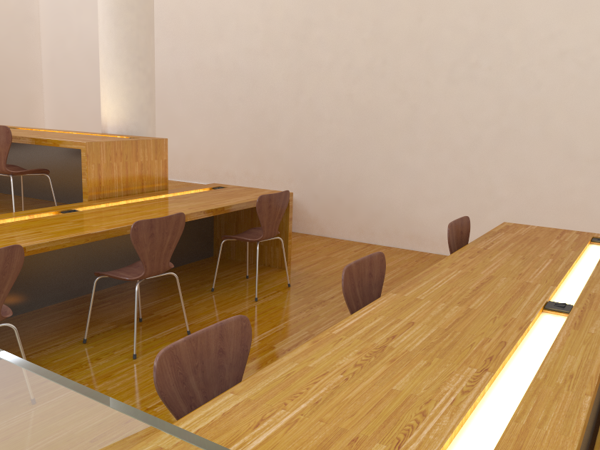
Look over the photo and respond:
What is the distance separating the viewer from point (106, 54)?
16.2 feet

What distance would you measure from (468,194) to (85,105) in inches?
185

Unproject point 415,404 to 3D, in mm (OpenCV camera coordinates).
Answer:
(271, 419, 1471)

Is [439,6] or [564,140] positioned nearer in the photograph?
[564,140]

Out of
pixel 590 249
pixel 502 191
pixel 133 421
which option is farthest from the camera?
pixel 502 191

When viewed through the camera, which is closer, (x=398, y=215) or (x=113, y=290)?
(x=113, y=290)

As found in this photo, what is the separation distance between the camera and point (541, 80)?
16.3 ft

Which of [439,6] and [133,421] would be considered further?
[439,6]

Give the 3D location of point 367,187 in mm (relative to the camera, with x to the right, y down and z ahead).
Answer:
(625, -351, 5887)

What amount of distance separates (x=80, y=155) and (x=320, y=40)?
2.40 metres

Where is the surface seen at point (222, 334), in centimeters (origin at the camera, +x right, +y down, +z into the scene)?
(-21, 30, 171)

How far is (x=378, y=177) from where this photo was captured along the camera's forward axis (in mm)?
5814

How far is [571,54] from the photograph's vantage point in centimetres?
484

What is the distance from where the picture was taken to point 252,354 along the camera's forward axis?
327 cm

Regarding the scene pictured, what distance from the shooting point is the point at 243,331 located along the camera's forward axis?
1780 mm

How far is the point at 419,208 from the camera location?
223 inches

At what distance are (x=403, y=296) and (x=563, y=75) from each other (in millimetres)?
3388

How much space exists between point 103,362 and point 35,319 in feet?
2.63

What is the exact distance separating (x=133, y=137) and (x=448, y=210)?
8.89 ft

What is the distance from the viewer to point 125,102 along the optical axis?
498 centimetres

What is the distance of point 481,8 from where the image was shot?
513cm

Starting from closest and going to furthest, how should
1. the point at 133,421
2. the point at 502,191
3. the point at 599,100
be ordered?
the point at 133,421, the point at 599,100, the point at 502,191

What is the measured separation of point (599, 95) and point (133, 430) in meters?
4.72
